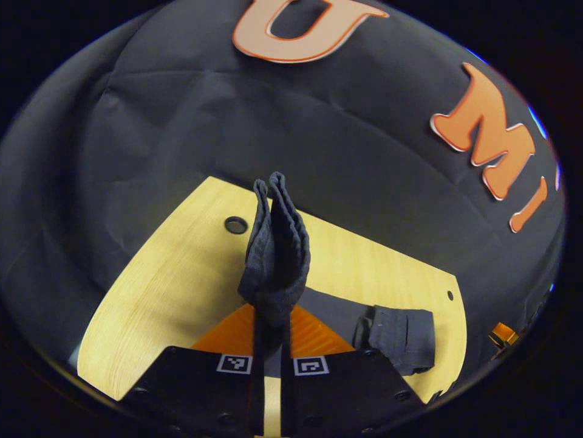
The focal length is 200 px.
The spot at pixel column 317, row 151 appears at a camera distance of 0.360 m.
The estimated depth of the spot at pixel column 144, row 125 from the camera is 0.292 m.
From where the picture was taken, the spot at pixel column 274, row 123 is about 0.323 m away.
